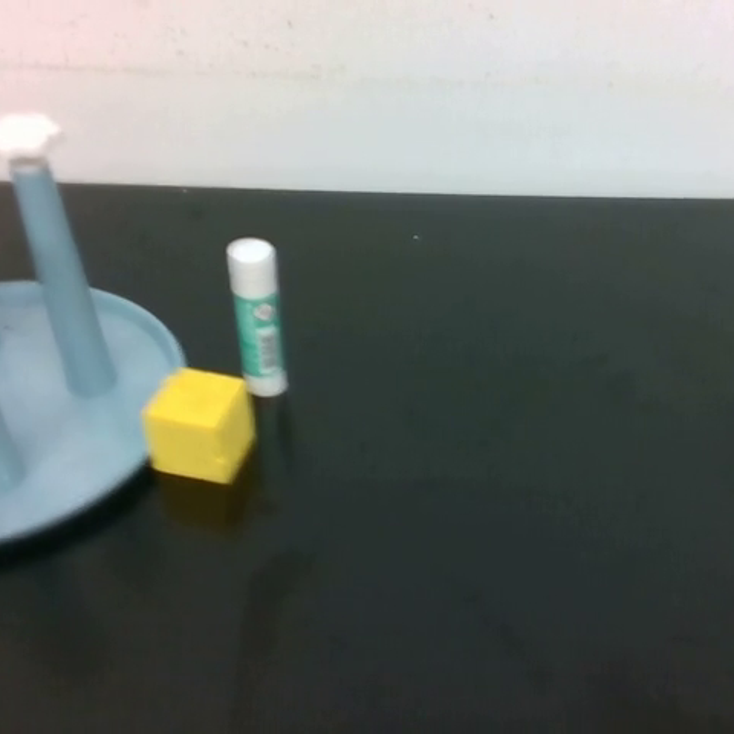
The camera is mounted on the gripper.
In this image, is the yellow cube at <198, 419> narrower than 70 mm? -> Yes.
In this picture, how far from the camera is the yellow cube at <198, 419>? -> 35.6 cm.
